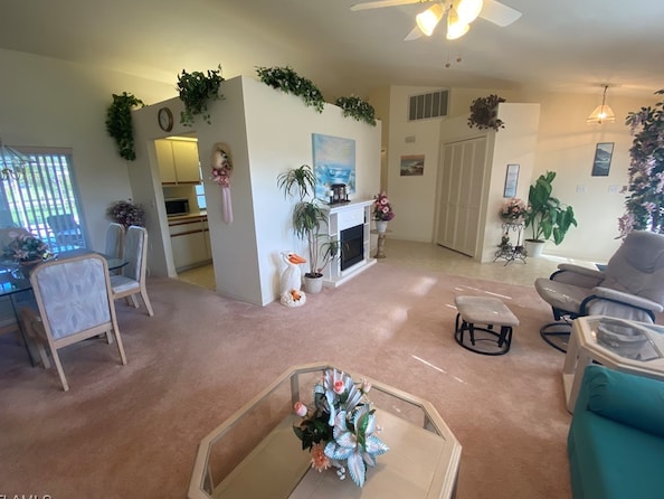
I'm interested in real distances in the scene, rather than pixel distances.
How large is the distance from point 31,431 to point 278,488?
172cm

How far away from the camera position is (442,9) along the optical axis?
1979mm

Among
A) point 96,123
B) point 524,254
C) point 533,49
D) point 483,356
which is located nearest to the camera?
point 483,356

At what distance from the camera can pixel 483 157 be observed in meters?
4.88

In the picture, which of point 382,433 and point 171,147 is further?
point 171,147

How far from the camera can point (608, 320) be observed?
80.9 inches

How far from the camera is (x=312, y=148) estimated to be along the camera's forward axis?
151 inches

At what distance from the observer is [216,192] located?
3.44 metres

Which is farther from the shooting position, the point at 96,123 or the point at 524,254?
the point at 524,254

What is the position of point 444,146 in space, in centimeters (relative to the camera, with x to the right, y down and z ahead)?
(226, -209, 594)

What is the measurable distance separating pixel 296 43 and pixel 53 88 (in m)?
3.26

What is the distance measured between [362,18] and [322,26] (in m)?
0.55

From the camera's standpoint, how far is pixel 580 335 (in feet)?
6.35

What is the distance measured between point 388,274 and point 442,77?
3599 millimetres

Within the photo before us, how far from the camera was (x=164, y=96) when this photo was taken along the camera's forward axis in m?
4.66

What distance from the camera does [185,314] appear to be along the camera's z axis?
325cm

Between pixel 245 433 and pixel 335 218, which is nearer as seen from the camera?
pixel 245 433

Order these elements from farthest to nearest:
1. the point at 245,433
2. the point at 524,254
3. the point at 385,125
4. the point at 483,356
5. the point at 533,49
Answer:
the point at 385,125
the point at 524,254
the point at 533,49
the point at 483,356
the point at 245,433

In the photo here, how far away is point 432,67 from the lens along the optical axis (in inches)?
182

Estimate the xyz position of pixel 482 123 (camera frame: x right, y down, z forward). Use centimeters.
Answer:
(238, -200, 469)

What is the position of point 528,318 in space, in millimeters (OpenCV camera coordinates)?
(2053, 722, 3115)

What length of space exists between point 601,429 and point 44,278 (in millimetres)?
3233

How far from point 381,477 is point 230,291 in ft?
9.80
